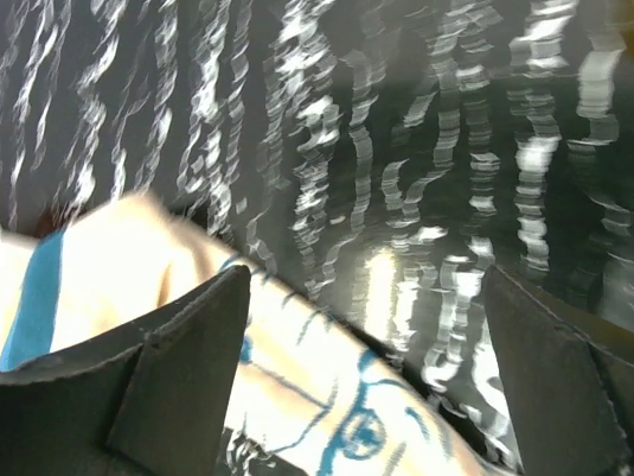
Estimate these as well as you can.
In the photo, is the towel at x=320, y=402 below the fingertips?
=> yes
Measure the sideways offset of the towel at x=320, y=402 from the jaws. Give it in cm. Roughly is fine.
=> left by 4
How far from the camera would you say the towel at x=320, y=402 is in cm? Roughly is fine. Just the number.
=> 38
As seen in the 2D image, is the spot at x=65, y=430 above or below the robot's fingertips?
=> below
